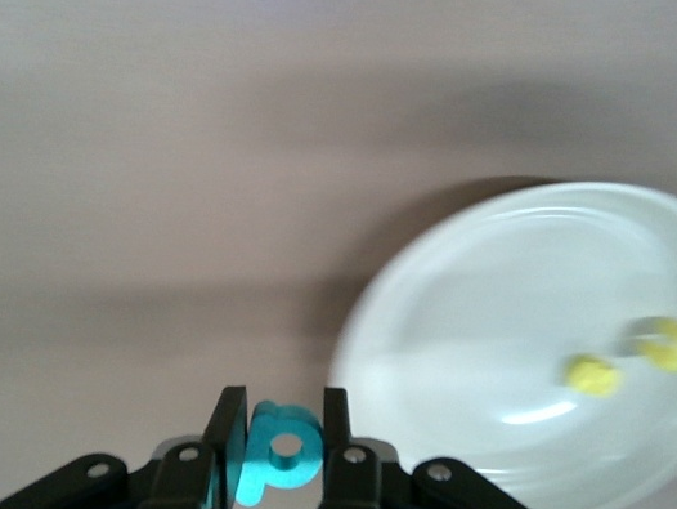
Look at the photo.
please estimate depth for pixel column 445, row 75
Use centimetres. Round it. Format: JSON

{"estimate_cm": 21}

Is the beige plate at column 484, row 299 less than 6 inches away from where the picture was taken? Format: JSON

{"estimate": false}

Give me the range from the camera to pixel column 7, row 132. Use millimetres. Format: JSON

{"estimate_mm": 201}

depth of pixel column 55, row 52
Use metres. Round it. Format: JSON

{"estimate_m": 0.19}

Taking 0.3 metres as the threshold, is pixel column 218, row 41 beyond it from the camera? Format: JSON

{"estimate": false}

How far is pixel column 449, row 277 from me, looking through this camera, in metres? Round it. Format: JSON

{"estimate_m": 0.24}

